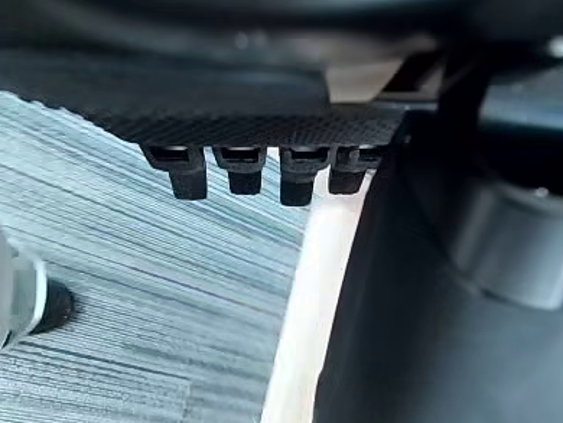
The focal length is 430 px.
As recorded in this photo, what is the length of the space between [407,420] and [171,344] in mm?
561

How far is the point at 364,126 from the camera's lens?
0.067 meters

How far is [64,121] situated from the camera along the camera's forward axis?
0.545 m

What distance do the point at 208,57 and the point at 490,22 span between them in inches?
1.14

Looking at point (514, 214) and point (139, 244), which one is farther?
point (139, 244)

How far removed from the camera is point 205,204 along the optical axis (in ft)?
2.043

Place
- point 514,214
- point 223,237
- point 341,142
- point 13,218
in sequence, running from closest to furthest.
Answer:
1. point 514,214
2. point 341,142
3. point 13,218
4. point 223,237

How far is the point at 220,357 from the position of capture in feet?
1.947

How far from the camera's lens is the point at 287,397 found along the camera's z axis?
0.589m

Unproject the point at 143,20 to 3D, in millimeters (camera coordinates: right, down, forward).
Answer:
(-14, -19, 47)

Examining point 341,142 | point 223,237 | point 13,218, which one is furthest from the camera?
point 223,237

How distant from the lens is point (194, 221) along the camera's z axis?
610 mm

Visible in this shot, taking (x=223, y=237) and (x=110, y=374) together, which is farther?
(x=223, y=237)

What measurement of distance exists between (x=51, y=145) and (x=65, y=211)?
0.269ft

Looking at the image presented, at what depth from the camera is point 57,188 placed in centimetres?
52.7

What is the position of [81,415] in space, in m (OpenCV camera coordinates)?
(-0.244, 0.247, 0.490)

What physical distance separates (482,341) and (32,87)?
0.209ft

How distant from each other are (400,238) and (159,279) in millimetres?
557

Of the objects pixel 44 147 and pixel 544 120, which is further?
pixel 44 147

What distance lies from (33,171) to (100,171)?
0.075 meters

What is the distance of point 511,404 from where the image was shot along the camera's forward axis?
4.6cm

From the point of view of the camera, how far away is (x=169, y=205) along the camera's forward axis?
1.955ft

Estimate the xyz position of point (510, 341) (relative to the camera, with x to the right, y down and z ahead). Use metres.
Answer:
(0.024, 0.014, 0.044)
